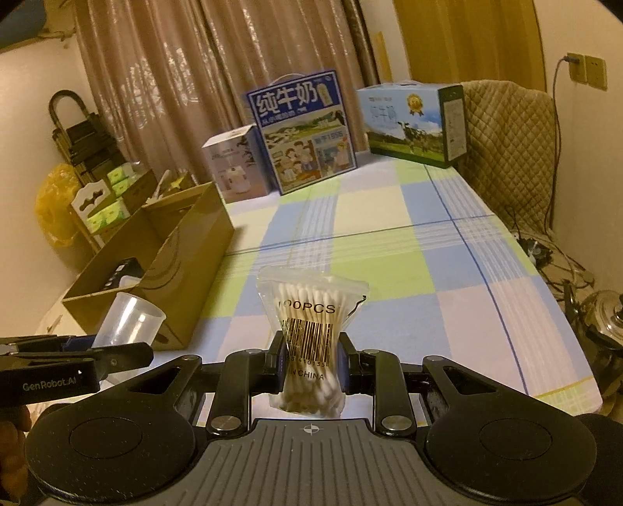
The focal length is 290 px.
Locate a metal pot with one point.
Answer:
(608,319)

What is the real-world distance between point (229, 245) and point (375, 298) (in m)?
0.355

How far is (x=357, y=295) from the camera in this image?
0.150 metres

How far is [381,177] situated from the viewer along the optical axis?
0.679 meters

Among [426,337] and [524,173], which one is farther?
[524,173]

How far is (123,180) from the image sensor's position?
137.5 cm

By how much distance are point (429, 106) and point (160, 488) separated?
0.735 metres

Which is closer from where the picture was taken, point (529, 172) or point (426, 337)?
point (426, 337)

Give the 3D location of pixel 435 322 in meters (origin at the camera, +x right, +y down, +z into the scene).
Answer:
(0.152, 0.063, 0.328)

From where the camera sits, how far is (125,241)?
545mm

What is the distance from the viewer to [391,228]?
0.505 metres

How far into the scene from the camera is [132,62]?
1.279 m

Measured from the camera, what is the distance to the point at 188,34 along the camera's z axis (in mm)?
1204

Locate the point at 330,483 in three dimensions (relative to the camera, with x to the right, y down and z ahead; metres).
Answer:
(0.004, 0.038, 0.041)

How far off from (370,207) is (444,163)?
24.6 centimetres

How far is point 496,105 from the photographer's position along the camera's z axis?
2.098 feet

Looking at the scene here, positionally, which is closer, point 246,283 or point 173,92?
point 246,283

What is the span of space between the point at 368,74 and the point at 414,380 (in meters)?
1.675
